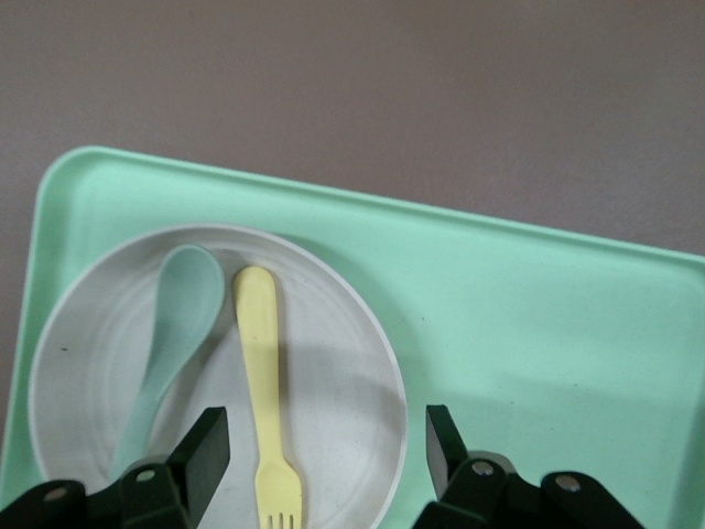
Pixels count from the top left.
Q: If this image were split down the middle into two tiles, which tile would hold the part of the pale green tray located at (529, 331), right or left?
A: right
Q: After a horizontal flip (left swapped with right), which half of the image would the grey-green spoon located at (171, 331) be in, right or left?
A: right
